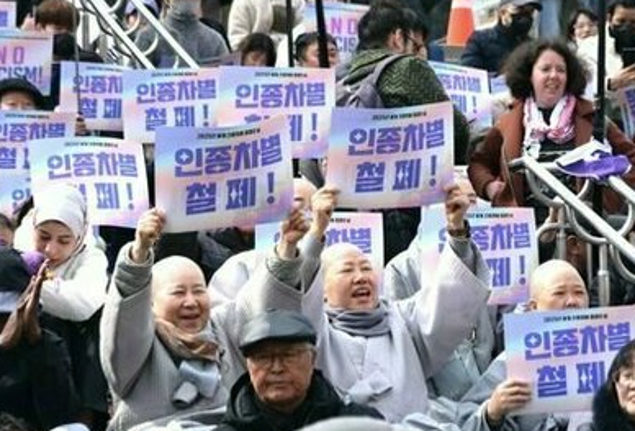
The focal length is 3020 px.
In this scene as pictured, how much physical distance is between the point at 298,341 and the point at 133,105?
438 cm

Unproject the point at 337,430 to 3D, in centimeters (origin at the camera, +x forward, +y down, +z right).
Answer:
(524, 37, 4)

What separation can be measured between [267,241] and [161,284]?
109 centimetres

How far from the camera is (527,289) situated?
39.5ft

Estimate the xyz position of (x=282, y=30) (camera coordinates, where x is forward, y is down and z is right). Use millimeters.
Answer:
(19460, -1193, -227)

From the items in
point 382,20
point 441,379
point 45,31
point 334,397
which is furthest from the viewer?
point 45,31

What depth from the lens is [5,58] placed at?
1603 centimetres

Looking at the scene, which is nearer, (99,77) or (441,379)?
(441,379)

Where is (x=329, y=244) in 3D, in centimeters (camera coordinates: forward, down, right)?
(1197, 12, 5)

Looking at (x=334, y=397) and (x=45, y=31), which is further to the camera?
(x=45, y=31)

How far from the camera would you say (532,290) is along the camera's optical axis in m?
11.7

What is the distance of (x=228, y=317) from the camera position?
35.7 ft

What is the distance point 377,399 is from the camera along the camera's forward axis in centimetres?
1091

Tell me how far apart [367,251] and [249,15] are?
7491mm

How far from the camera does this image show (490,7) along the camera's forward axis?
2485cm

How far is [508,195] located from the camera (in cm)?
1320

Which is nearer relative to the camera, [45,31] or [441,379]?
[441,379]

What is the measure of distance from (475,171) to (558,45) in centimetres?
69

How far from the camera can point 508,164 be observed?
13.1 m

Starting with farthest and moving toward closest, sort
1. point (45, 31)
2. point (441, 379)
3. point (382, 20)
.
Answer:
point (45, 31) → point (382, 20) → point (441, 379)

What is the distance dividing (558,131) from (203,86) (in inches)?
65.2

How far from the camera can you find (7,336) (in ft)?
34.2

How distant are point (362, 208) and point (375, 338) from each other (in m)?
0.63
